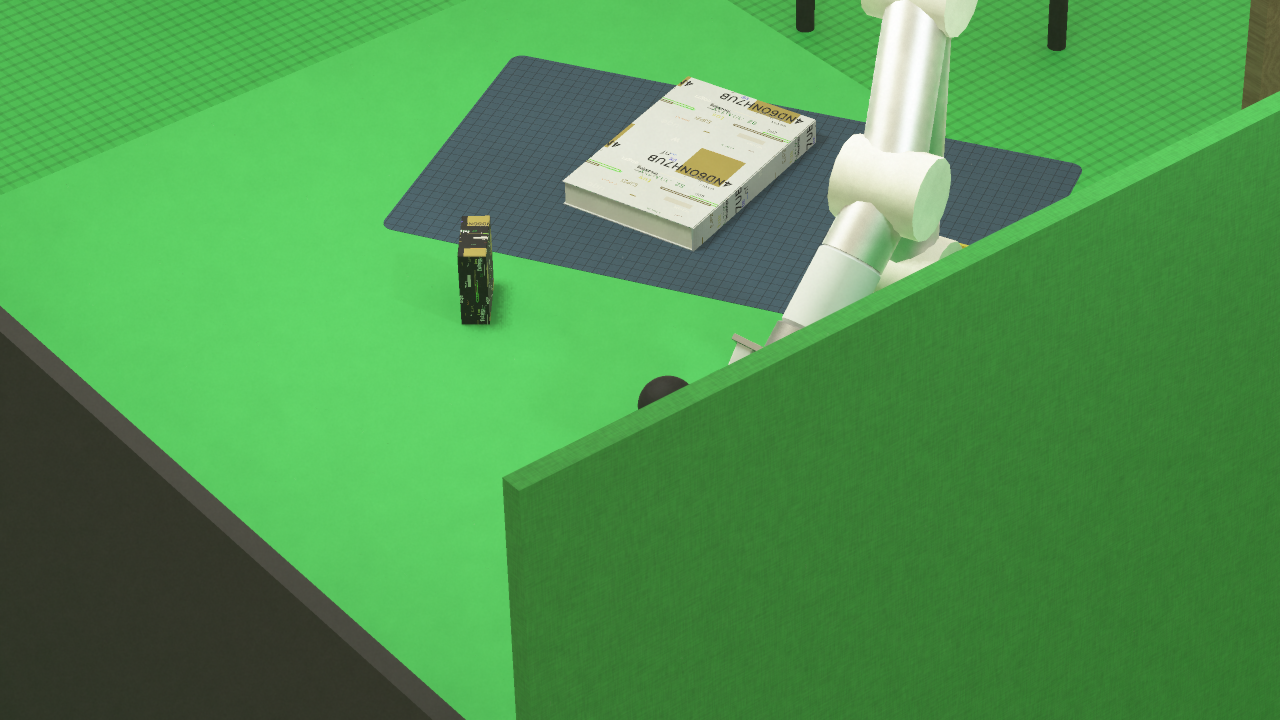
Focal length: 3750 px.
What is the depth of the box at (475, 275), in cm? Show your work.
Real span ≈ 10.5 cm
Edges: (472, 216), (478, 324)
Apparent span = √((478 − 472)² + (324 − 216)²) = 108 px
Depth = focal length × real span ÷ apparent span = 3750 × 10.5 ÷ 108 = 364.6 cm
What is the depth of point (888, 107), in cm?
320.8
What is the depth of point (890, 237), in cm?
319.9
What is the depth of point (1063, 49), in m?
5.617
